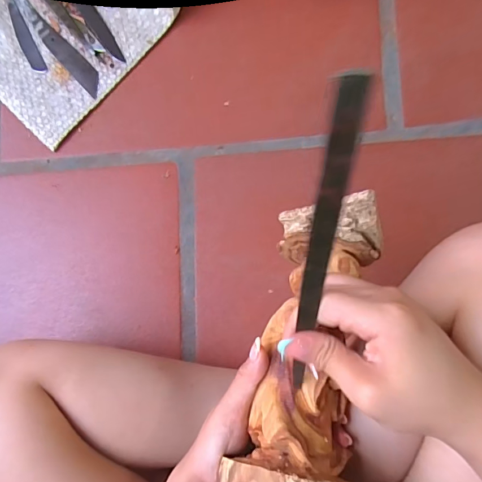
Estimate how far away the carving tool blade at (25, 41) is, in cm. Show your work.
Opposite edges: (8, 3), (41, 71)
Physical span ≈ 10.7 cm
Span in pixels = √((41 - 8)² + (71 - 3)²) = 76 px
Focal length ≈ 400 px
Distance = focal length · physical span / span in pixels = 400 · 10.7 / 76 = 56.3 cm
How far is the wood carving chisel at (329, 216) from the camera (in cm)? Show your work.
Opposite edges: (356, 71), (310, 331)
Physical span ≈ 14.3 cm
Span in pixels = √((356 - 310)² + (331 - 71)²) = 264 px
Distance = focal length · physical span / span in pixels = 400 · 14.3 / 264 = 21.7 cm
